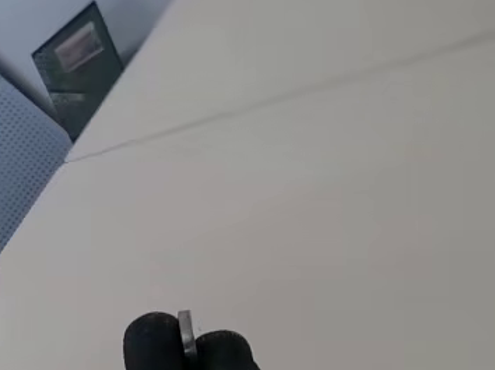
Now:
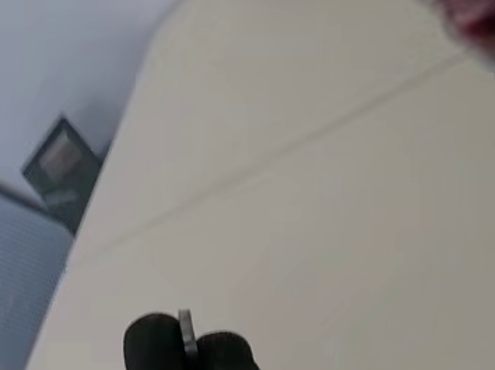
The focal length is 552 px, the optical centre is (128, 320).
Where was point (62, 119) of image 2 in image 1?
[91, 3]
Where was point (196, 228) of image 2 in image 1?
[231, 138]
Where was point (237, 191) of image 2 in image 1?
[290, 107]
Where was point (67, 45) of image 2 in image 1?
out of view
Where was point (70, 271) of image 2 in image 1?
[69, 163]
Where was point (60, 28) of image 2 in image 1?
out of view
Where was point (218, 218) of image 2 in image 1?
[261, 131]
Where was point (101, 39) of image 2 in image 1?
out of view
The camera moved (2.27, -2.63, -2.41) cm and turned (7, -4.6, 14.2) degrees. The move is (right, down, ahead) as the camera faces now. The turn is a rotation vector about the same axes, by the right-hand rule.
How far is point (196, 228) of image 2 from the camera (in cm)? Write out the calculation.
Same point in image 1: (231, 138)
Lens distortion: small
With the camera's turn undone = (231, 138) rotated by (-7, 4.6, -14.2) degrees = (234, 183)
Parallax in y = 183 - 228 = -45 px
Pixels from centre = 183 - 320 = -137 px
Depth = (focal length * move down - pixels from centre * move ahead) / parallax = (552 * (-2.63) - (-137) * (-2.41)) / (-45) = (-1451.76 - 330.17) / (-45) = -1781.93 / (-45) = 39.6 cm
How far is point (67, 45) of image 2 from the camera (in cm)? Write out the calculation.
Same point in image 1: out of view, so can't triangulate
Estimated depth ≈ 89.0 cm
